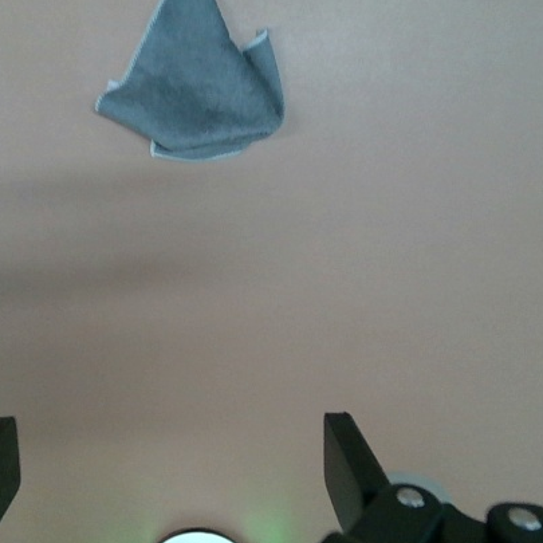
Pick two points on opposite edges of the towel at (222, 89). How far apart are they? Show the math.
Physical size ≈ 17.5 cm
Opposite edges: (141, 43), (282, 123)
Size in the image = √((282 − 141)² + (123 − 43)²) = 162 px
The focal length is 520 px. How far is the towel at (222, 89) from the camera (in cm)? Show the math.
Distance = focal length × physical size ÷ size in the image = 520 × 17.5 ÷ 162 = 56.2 cm
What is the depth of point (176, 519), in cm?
70.6
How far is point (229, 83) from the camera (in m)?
0.556
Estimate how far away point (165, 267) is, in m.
0.619
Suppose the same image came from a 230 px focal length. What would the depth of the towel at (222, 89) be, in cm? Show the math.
Distance = focal length × physical size ÷ size in the image = 230 × 17.5 ÷ 162 = 24.8 cm
